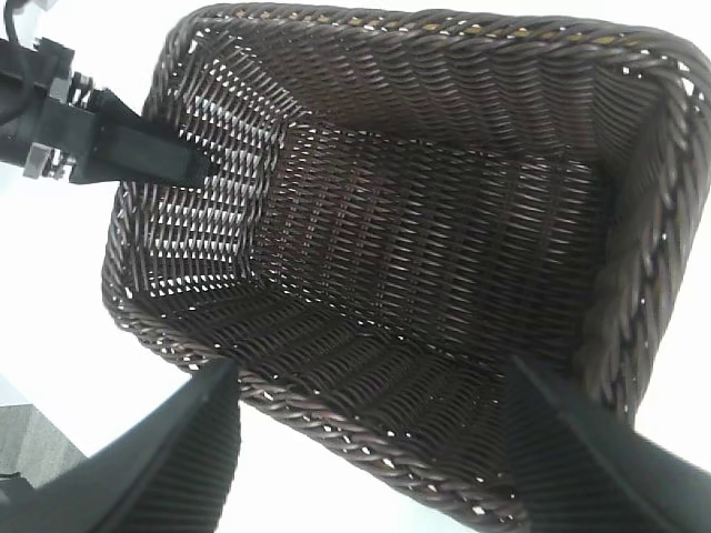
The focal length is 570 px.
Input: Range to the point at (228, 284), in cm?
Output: Around 39.2cm.
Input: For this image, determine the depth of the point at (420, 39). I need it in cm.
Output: Around 24.6cm.
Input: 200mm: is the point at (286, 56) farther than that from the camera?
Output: Yes.
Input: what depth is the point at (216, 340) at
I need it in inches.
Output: Around 12.2in.
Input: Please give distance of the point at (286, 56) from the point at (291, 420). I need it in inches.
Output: Around 7.7in.
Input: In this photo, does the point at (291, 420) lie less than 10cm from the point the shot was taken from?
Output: No.
